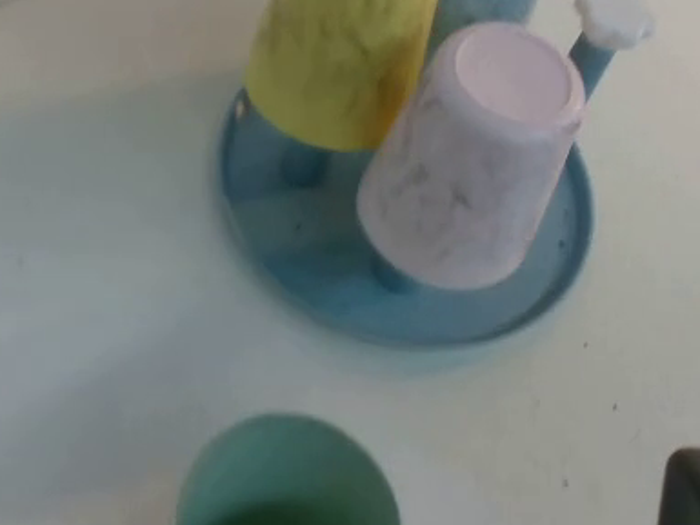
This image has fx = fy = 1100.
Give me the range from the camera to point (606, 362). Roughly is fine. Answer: 52 cm.
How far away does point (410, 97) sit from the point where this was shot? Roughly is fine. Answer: 43 cm.
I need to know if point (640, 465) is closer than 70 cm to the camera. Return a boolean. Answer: True
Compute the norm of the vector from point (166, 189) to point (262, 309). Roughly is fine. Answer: 8 cm.
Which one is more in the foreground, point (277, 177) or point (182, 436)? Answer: Point (182, 436).
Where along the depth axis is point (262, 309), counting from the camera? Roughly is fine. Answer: 50 cm.
